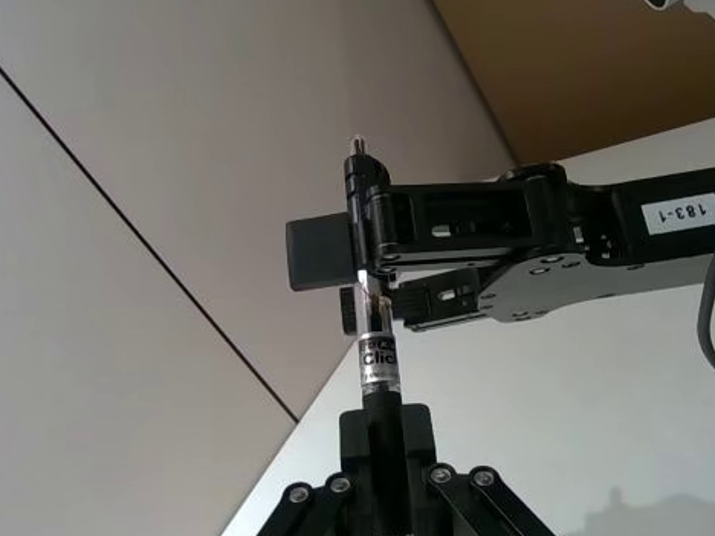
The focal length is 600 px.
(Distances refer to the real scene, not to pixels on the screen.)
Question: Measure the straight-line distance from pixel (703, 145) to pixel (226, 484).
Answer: That's roughly 571mm.

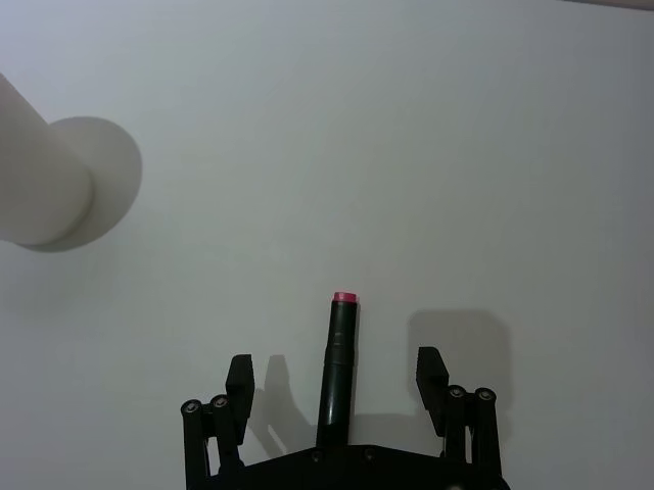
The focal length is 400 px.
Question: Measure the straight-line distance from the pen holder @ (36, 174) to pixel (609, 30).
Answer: That's roughly 355mm.

